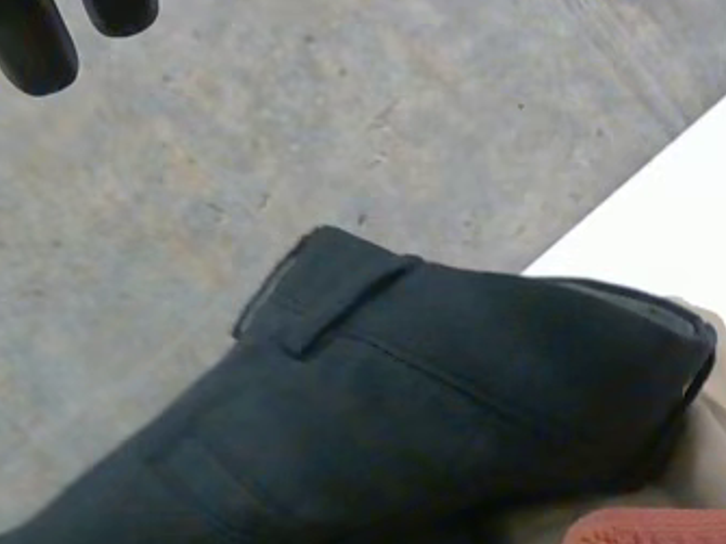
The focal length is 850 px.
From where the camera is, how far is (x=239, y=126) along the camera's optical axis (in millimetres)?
553

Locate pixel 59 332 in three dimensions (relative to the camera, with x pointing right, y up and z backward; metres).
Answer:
(-0.200, -0.040, -0.562)

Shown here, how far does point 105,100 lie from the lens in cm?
54.2

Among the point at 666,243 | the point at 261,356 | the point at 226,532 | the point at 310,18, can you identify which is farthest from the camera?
the point at 310,18

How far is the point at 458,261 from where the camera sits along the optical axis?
581 millimetres

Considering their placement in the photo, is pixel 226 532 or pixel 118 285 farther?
pixel 118 285

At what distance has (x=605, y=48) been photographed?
1.867ft

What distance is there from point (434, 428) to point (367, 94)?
369 mm

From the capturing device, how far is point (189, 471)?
0.228m

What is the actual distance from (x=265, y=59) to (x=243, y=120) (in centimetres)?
4.1

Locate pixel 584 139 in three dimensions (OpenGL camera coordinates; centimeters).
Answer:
(15.0, 9.0, -57.7)

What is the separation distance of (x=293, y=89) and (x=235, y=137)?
49 mm

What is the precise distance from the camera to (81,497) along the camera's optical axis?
0.762 feet

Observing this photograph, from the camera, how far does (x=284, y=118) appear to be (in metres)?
0.555

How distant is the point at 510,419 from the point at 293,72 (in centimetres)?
38.0

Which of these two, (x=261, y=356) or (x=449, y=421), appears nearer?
(x=449, y=421)

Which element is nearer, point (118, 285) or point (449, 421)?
point (449, 421)

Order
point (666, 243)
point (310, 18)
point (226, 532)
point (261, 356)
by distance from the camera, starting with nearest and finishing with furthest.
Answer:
point (226, 532)
point (261, 356)
point (666, 243)
point (310, 18)

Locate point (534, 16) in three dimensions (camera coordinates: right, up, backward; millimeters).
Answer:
(113, 169, -561)

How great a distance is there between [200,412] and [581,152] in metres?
0.407

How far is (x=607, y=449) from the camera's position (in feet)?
0.722

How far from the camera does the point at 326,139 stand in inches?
22.05

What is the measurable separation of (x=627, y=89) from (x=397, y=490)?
0.432 metres
